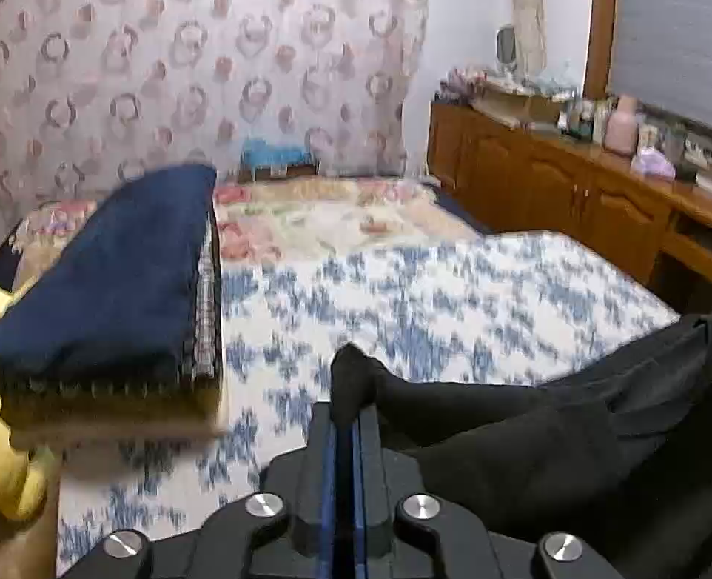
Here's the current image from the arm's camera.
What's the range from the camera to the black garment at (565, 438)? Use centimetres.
Roughly 13 cm from the viewpoint.
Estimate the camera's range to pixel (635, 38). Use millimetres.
It's roughly 1469 mm from the lens.
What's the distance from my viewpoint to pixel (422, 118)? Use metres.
The depth is 2.26 m.
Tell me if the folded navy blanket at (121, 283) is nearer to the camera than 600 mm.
Yep
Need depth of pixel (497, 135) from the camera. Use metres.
1.82 m, roughly.
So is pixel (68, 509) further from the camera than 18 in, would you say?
Nope
